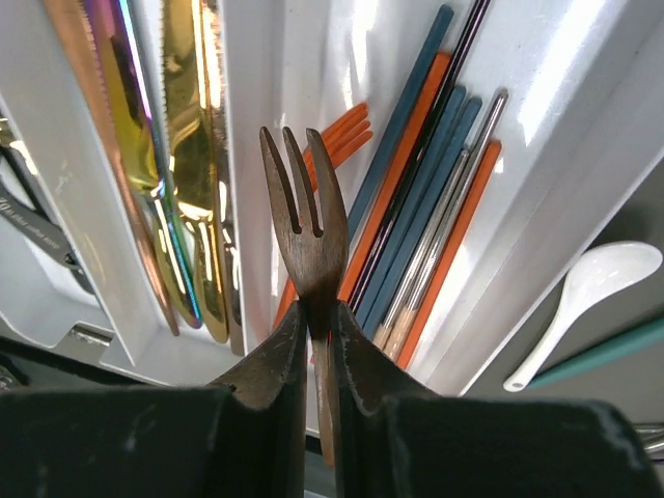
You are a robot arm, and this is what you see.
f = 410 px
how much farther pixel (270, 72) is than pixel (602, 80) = 2.1 cm
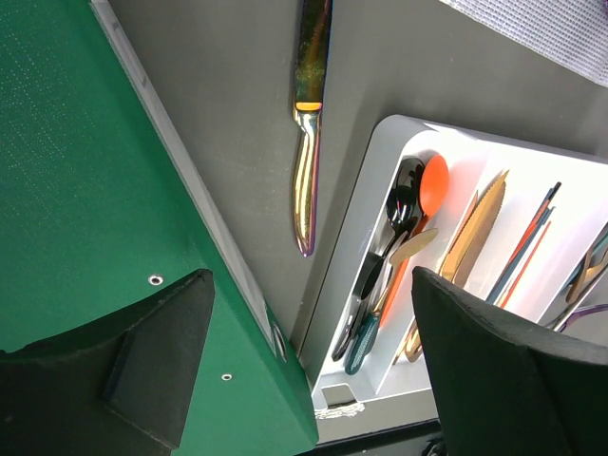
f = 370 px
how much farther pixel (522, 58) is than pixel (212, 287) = 11.4 cm
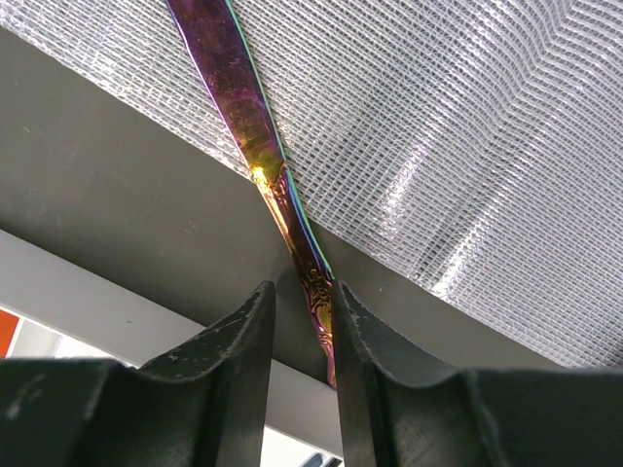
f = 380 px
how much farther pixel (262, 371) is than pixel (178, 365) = 3.4 cm
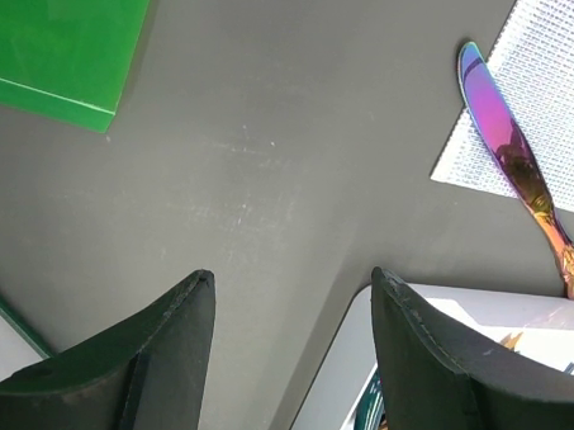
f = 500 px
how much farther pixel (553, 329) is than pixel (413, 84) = 7.0 cm
